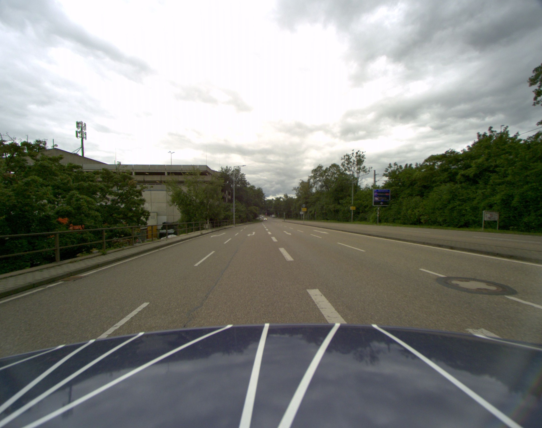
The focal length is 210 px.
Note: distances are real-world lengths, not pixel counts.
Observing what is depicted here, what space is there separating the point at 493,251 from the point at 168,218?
157ft

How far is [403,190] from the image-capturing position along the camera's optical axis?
29523mm

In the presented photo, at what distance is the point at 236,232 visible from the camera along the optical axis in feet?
77.5

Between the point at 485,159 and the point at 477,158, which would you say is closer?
the point at 485,159

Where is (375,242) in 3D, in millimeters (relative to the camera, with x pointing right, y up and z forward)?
(5919, -1641, 11951)

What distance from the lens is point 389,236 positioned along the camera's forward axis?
13.4 metres

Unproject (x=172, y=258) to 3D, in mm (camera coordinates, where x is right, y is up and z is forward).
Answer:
(-4360, -1937, 9051)

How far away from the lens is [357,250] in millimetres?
9558

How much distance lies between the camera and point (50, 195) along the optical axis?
341 inches

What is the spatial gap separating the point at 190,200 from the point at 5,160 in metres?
17.7

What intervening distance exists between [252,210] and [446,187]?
2175 inches

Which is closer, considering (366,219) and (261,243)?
(261,243)

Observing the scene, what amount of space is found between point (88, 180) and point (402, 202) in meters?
33.8

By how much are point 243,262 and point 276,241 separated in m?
6.08

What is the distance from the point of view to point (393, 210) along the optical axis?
29079 mm

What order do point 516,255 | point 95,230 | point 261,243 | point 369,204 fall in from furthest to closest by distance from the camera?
1. point 369,204
2. point 261,243
3. point 95,230
4. point 516,255

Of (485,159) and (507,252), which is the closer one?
(507,252)

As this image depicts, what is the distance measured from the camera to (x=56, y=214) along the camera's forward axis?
24.5ft

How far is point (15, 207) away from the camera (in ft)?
20.0

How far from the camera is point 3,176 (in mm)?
6819

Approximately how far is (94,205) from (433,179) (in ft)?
97.2

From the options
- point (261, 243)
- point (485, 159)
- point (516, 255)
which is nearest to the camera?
point (516, 255)

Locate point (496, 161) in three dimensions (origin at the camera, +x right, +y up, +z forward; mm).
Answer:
(19366, 4514, 18483)
